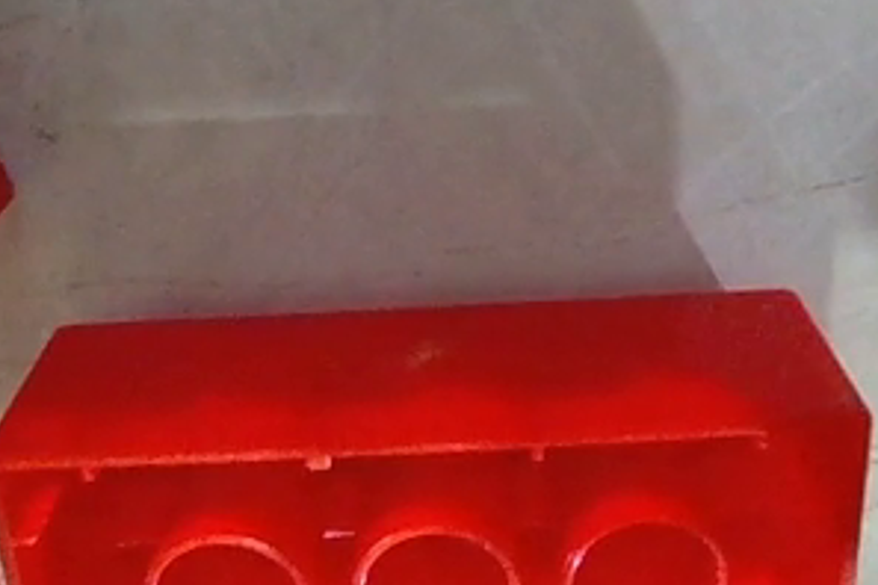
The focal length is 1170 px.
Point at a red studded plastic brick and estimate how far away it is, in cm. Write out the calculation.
Position in the image: (533, 527)
Edges: (5, 554), (858, 508)
Size in the image = √((858 − 5)² + (554 − 508)²) = 854 px
Physical size ≈ 6.3 cm
Depth = focal length × physical size ÷ size in the image = 1170 × 6.3 ÷ 854 = 8.6 cm
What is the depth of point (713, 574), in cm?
8.7
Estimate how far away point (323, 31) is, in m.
0.095
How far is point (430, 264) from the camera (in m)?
0.103
